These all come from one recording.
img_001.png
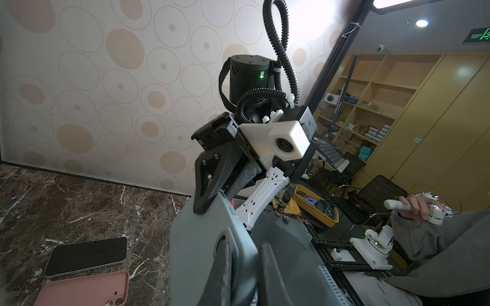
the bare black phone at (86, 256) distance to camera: 414 mm
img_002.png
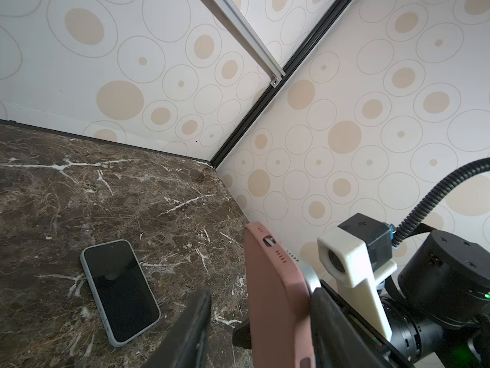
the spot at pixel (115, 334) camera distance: 296 mm
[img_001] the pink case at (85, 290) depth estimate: 368 mm
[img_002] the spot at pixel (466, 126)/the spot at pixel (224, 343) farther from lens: The spot at pixel (466, 126)
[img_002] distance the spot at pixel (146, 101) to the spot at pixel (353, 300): 622 mm
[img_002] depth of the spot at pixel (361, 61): 650 mm
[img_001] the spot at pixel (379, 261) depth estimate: 820 mm
